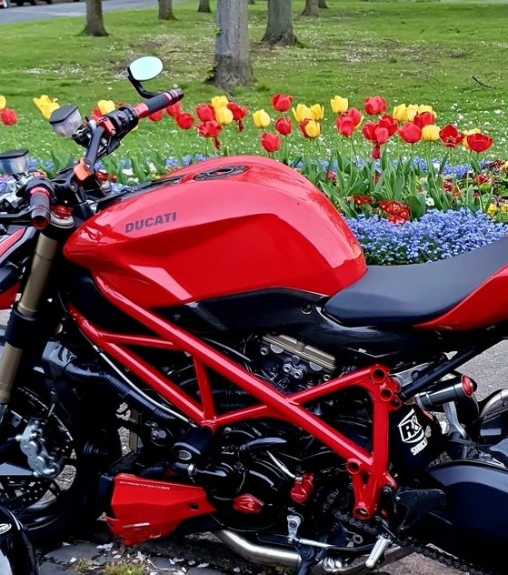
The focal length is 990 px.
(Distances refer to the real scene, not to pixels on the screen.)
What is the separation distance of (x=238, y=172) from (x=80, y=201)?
47cm

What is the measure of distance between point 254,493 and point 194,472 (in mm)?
183

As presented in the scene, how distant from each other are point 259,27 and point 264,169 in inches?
1067

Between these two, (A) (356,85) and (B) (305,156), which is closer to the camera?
(B) (305,156)

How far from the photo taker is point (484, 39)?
25.1 meters

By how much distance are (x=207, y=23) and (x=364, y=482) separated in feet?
105

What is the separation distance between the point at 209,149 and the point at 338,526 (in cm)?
626

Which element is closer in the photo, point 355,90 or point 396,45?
point 355,90

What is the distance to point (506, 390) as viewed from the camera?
108 inches

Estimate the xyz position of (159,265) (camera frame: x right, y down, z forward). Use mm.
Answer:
(-258, -61, 2785)

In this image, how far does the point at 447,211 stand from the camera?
637 cm

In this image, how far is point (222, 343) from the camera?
112 inches

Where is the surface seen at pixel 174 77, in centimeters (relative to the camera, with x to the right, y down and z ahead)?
(-128, -343, 1651)

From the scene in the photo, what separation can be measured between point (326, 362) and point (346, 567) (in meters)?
0.62

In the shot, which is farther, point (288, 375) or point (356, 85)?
point (356, 85)

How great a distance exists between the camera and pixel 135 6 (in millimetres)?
49529

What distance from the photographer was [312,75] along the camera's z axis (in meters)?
16.4

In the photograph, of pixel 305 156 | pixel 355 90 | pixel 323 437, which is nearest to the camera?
pixel 323 437

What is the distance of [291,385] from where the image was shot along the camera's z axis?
9.19ft

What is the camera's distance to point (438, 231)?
5972 millimetres

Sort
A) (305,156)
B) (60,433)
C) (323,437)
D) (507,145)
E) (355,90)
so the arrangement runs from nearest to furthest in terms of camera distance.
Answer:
1. (323,437)
2. (60,433)
3. (305,156)
4. (507,145)
5. (355,90)

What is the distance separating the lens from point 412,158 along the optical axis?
7.03m

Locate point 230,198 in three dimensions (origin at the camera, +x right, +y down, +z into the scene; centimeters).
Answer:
(-6, -24, 269)
